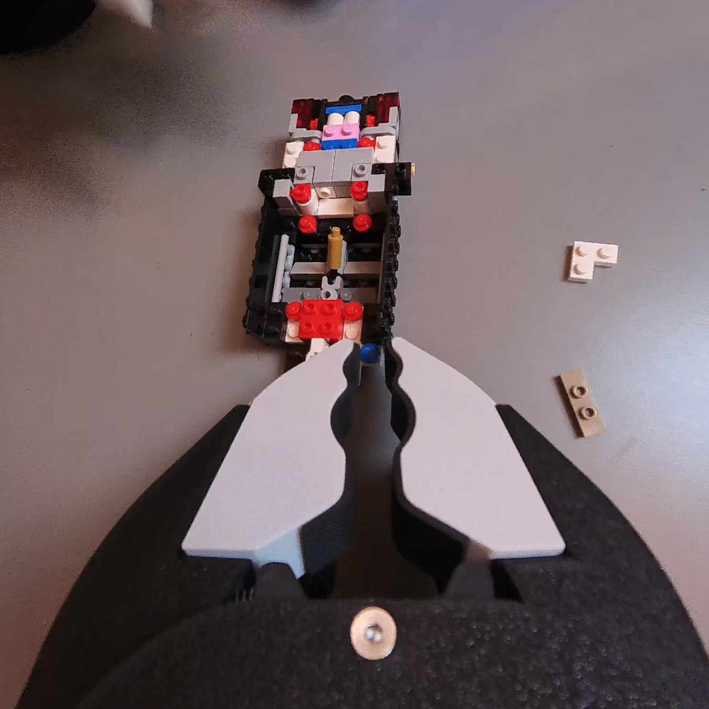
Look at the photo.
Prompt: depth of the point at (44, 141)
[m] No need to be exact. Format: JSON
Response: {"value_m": 0.24}

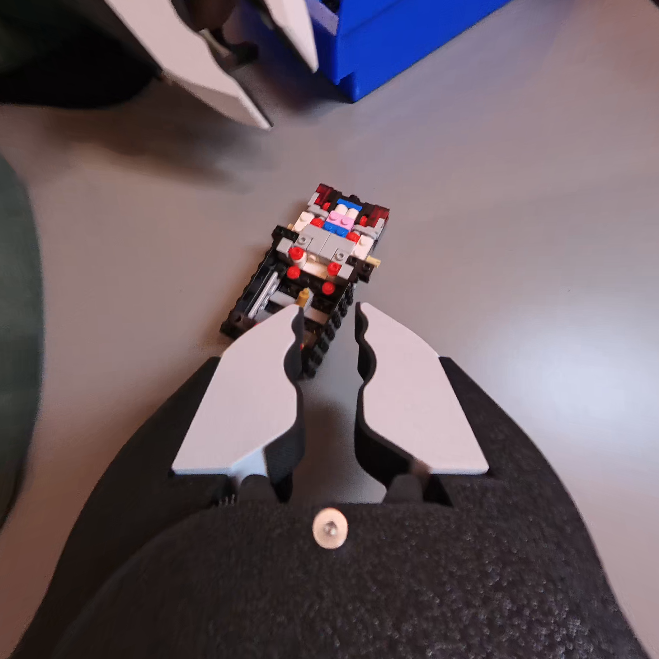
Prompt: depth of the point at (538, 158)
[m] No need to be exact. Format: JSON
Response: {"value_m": 0.19}

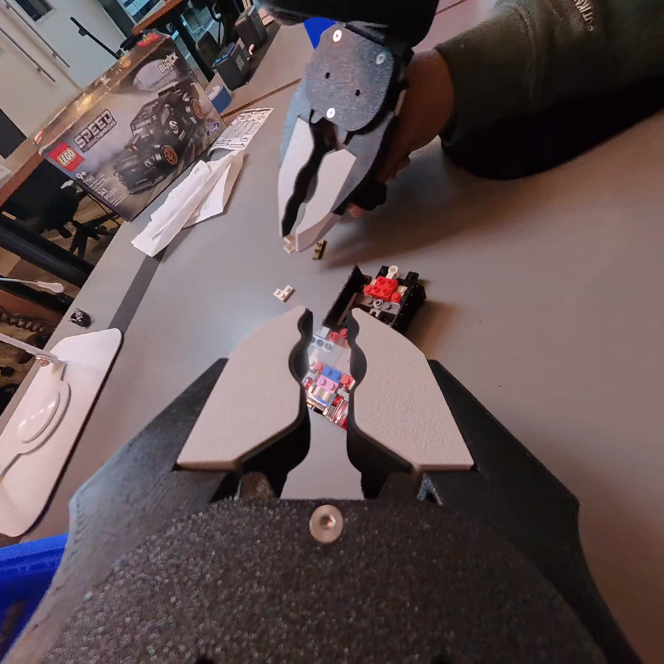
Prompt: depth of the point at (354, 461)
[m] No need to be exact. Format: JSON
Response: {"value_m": 0.08}

